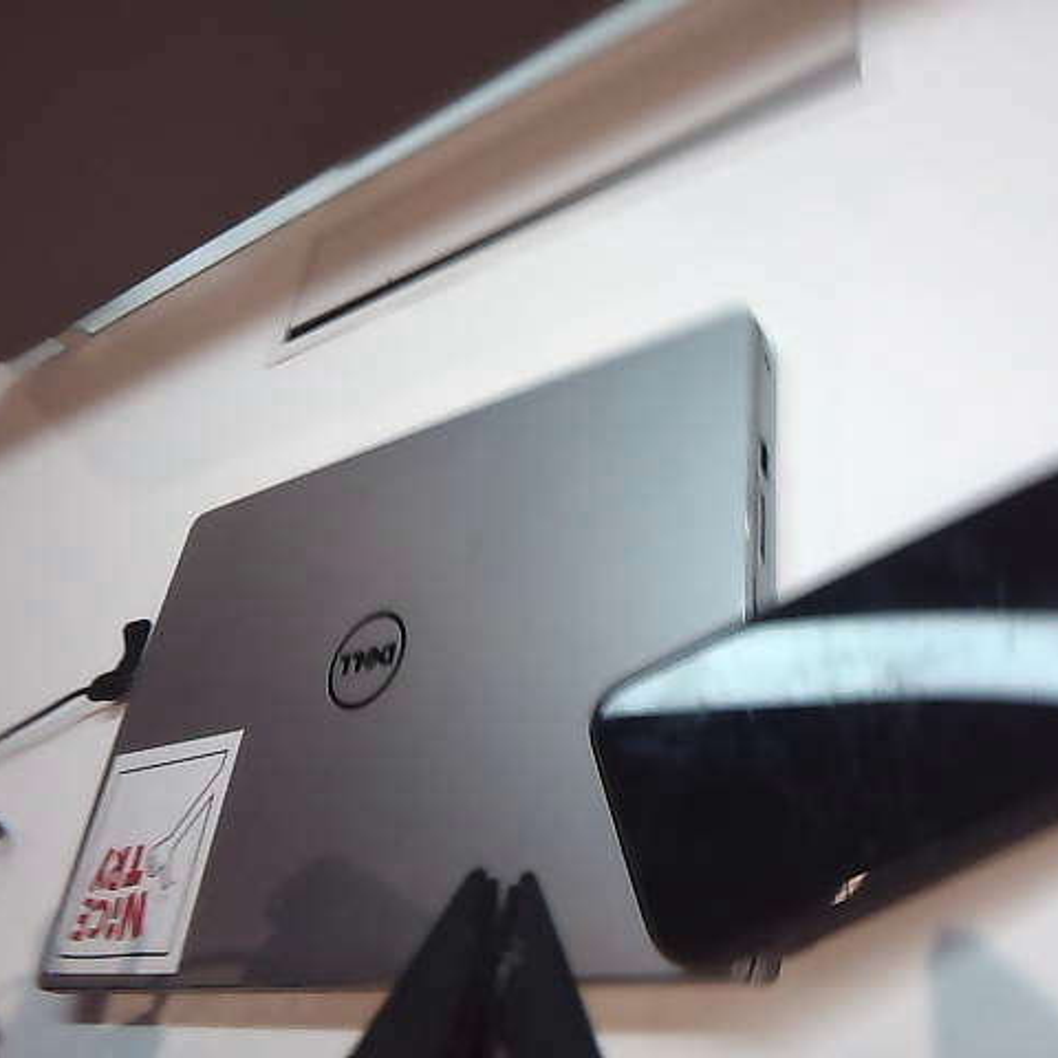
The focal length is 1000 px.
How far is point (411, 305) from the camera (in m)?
0.56
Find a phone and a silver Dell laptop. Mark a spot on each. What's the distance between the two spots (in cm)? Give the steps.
Phone: pixel (953, 695), depth ≈ 24.7 cm
Silver Dell laptop: pixel (395, 633), depth ≈ 38.0 cm
Offset across the image ≈ 16.5 cm
Depth offset = 38.0 − 24.7 = 13.3 cm
Straight-line distance = √(offset across the image² + depth offset²) = √(16.5² + 13.3²) = 21.2 cm
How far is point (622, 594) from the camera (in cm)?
32.3
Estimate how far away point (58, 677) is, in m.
0.57
